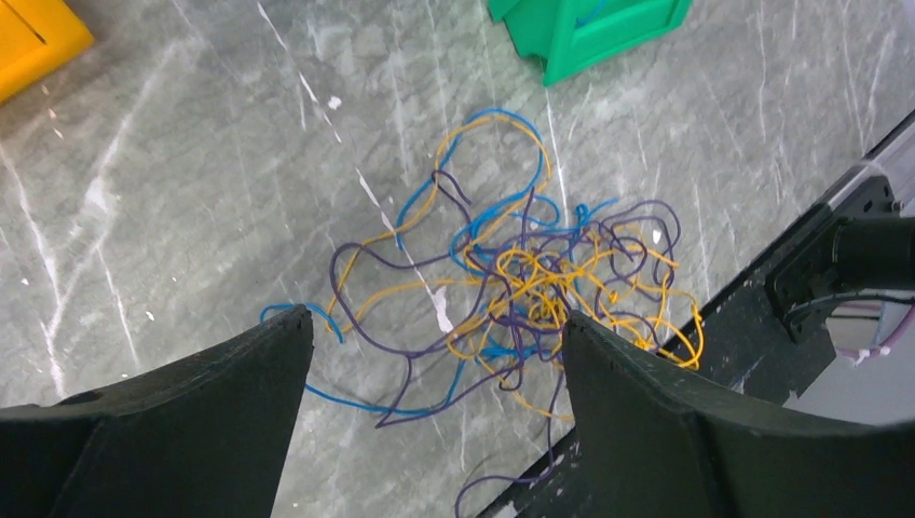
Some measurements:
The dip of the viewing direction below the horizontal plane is 67°.
